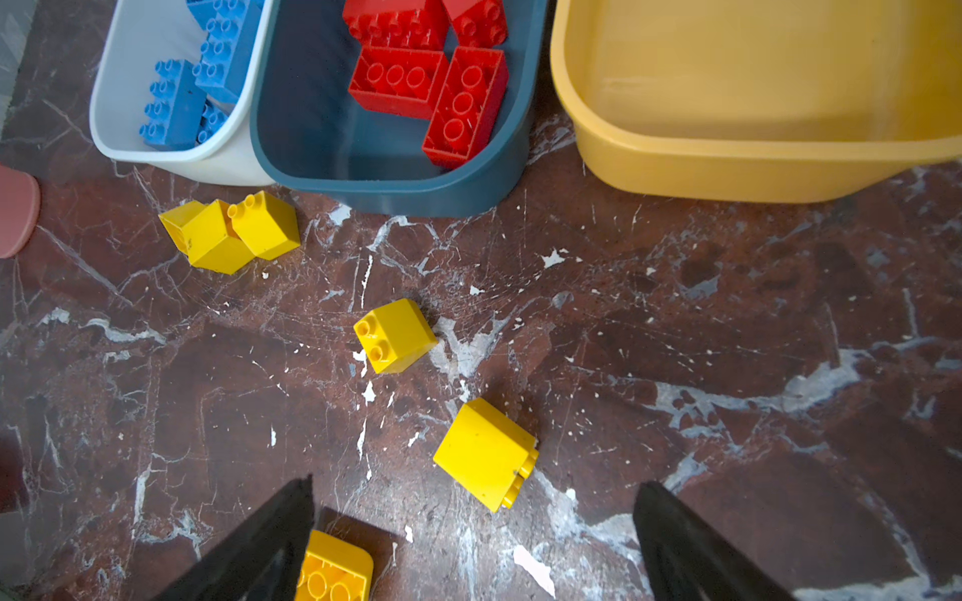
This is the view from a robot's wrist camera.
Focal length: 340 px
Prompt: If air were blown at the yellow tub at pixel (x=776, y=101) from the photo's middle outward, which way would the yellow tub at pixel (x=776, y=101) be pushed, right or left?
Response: right

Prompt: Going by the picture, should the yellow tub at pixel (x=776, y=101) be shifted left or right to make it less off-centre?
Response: left

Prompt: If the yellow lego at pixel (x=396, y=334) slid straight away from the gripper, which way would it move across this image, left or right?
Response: left

